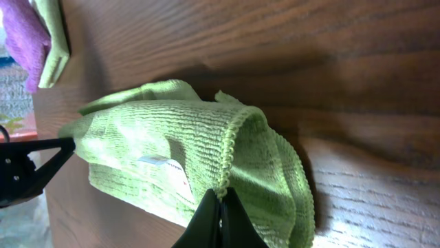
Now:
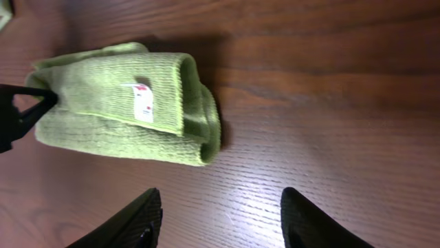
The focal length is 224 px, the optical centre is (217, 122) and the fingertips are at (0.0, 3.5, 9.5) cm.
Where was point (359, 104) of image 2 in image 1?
out of view
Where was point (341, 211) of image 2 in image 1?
out of view
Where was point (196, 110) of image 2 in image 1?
[274, 179]
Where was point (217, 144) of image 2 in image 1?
[310, 228]
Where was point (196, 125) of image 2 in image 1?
[272, 195]
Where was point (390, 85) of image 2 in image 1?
out of view
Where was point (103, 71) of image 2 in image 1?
[135, 121]
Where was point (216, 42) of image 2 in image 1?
[301, 69]
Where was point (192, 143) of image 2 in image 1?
[273, 237]
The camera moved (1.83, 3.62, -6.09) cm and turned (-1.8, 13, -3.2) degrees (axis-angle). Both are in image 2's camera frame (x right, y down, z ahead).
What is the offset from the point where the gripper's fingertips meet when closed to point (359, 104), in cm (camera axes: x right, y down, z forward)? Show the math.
Match in image 1: out of view, so can't triangulate
Depth ≈ 13.6 cm
Right of the camera = (x - centre x) · depth / focal length = (359 - 217) · 13.6 / 224 = 8.6 cm
Down from the camera = (y - centre y) · depth / focal length = (104 - 122) · 13.6 / 224 = -1.1 cm
Offset = (right, down, depth) - fingertips = (8.6, -1.1, 13.6) - (0.0, 3.5, 9.5) = (8.6, -4.6, 4.1) cm
Would the fingertips close on that exact spot? no
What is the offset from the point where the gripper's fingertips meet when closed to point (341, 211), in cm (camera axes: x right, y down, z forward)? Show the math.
Match in image 1: out of view, so can't triangulate
Depth ≈ 14.7 cm
Right of the camera = (x - centre x) · depth / focal length = (341 - 217) · 14.7 / 224 = 8.1 cm
Down from the camera = (y - centre y) · depth / focal length = (211 - 122) · 14.7 / 224 = 5.8 cm
Offset = (right, down, depth) - fingertips = (8.1, 5.8, 14.7) - (0.0, 3.5, 9.5) = (8.1, 2.3, 5.2) cm
Would the fingertips close on that exact spot? no
